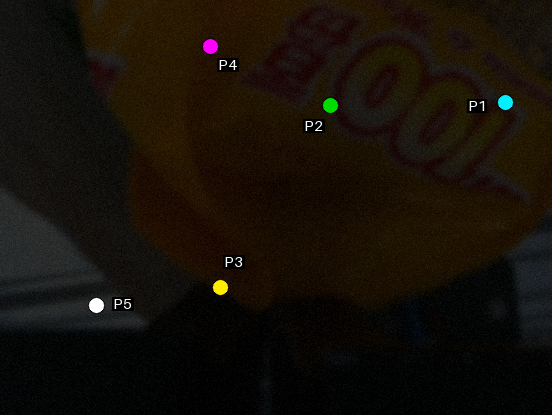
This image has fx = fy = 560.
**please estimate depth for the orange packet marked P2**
The orange packet marked P2 lies at roughly 3.3 inches from the camera.

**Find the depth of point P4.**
The estimated depth of point P4 from the camera is 3.3 inches.

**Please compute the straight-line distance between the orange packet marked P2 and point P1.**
The real-world distance between the orange packet marked P2 and point P1 is approximately 1.0 inches.

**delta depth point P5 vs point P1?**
The difference in camera distance, point P5 minus point P1, is 13.3 inches.

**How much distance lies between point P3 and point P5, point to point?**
The 3D distance between point P3 and point P5 comes to 14.0 inches.

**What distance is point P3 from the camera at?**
In this image, the depth of point P3 is roughly 3.7 inches.

